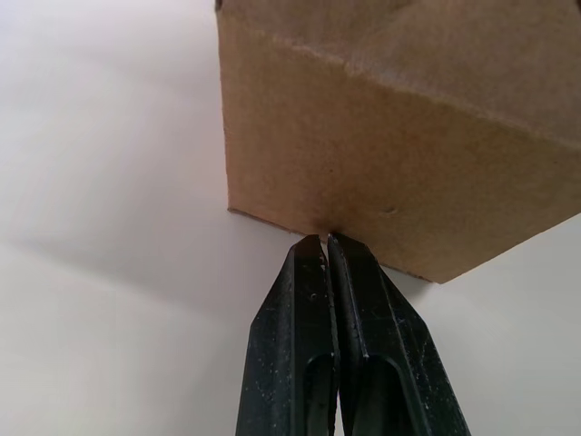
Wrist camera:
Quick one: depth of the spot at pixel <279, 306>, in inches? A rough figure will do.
3 in.
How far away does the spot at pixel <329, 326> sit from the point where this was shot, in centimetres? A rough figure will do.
6 cm.
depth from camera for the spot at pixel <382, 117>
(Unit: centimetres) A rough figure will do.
6 cm.
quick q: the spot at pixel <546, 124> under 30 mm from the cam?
No.
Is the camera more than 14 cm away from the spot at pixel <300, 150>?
No.
